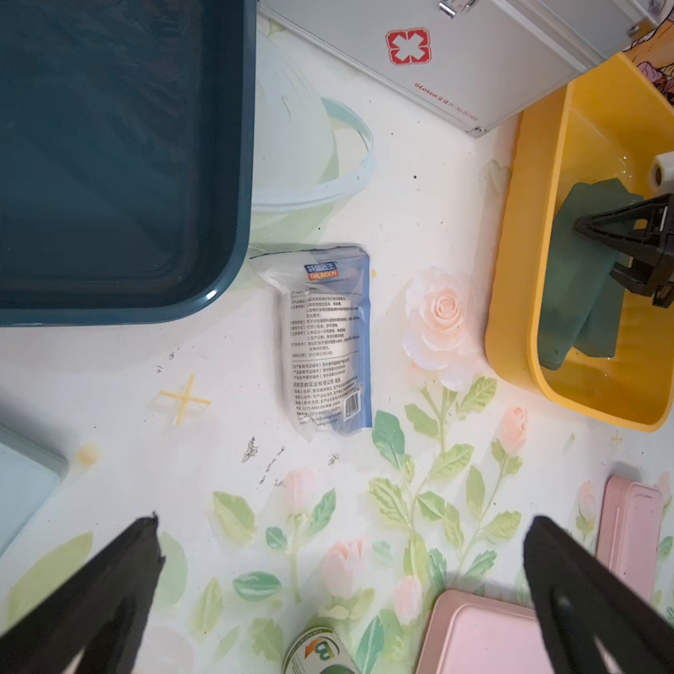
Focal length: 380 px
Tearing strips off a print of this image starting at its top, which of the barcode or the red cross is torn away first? the red cross
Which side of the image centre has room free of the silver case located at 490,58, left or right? left
